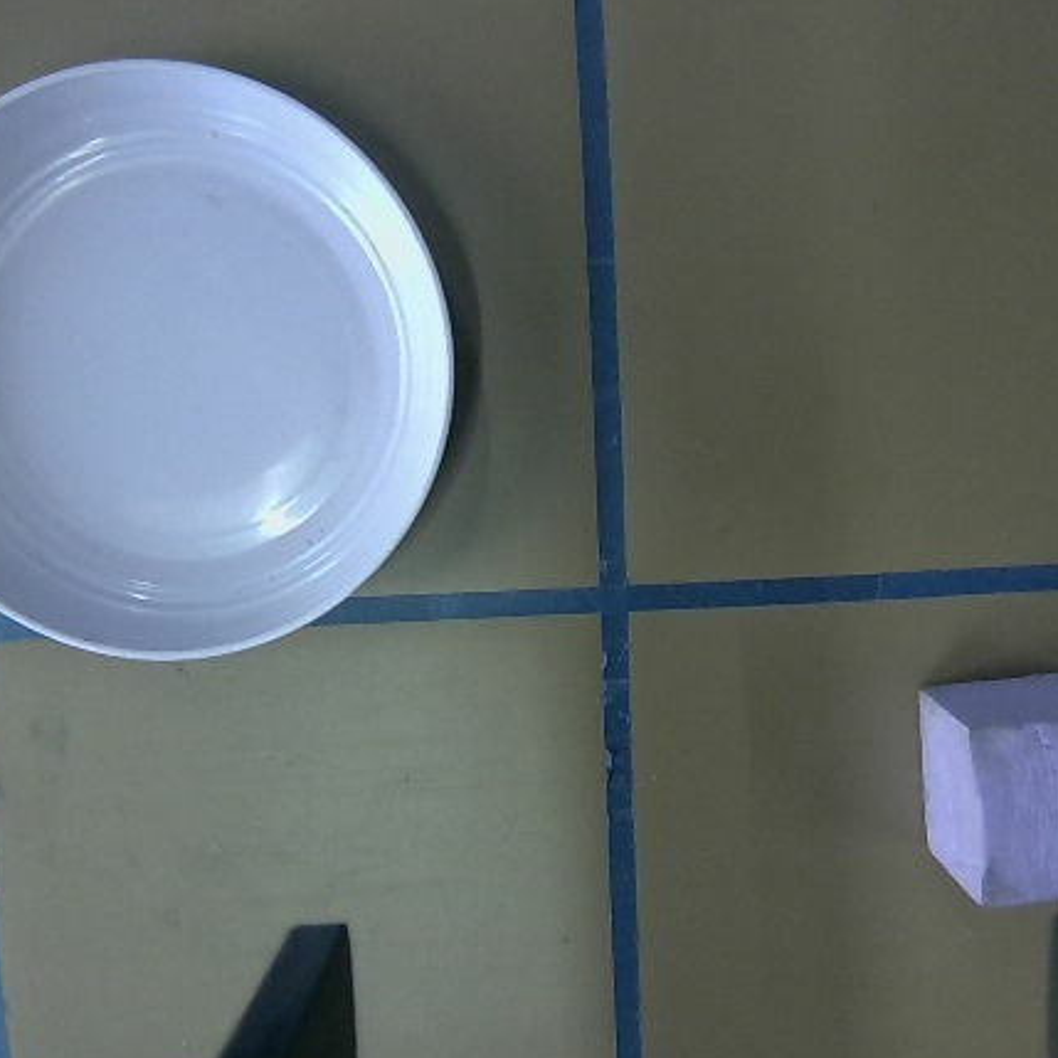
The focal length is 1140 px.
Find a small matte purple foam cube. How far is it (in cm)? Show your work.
Position in the image: (1032, 760)
Opposite edges: (1030, 677), (1043, 899)
Size in pixels = sqrt((1043 - 1030)**2 + (899 - 677)**2) = 222 px
Real size ~ 7.6 cm
Depth = focal length * real size / size in pixels = 1140 * 7.6 / 222 = 39.0 cm
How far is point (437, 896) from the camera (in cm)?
42.7
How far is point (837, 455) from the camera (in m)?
0.412
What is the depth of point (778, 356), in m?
0.408
